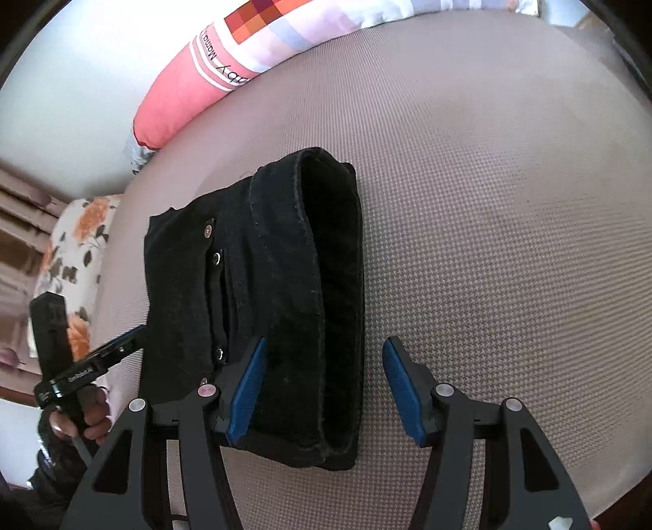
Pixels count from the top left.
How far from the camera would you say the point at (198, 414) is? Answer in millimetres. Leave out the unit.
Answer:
63
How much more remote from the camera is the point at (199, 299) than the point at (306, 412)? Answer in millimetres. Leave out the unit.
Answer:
57
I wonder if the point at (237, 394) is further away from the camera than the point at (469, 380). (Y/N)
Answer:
N
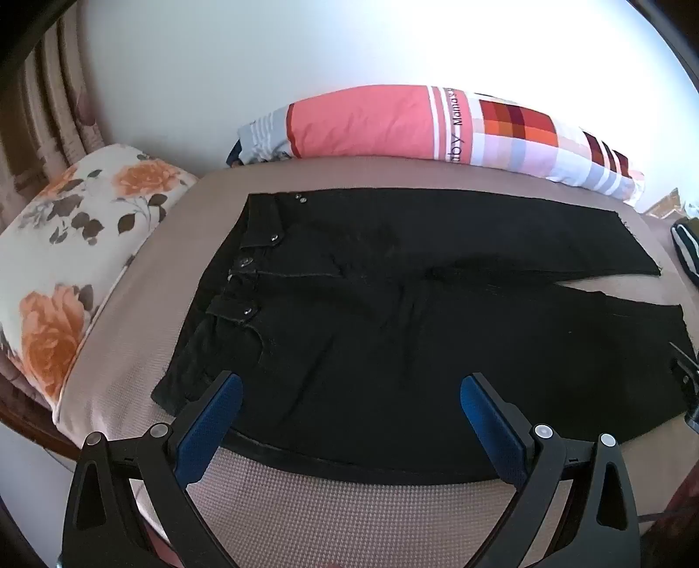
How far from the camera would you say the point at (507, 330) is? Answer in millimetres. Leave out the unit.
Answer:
235
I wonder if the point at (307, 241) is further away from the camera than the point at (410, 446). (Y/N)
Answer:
Y
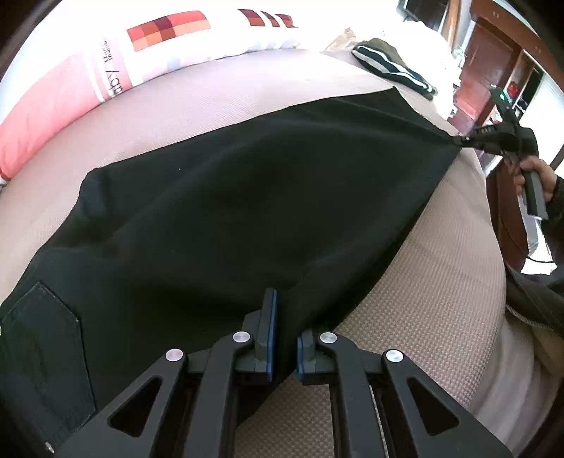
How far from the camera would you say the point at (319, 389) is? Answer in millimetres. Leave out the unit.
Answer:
109
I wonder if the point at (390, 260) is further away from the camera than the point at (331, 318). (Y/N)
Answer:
Y
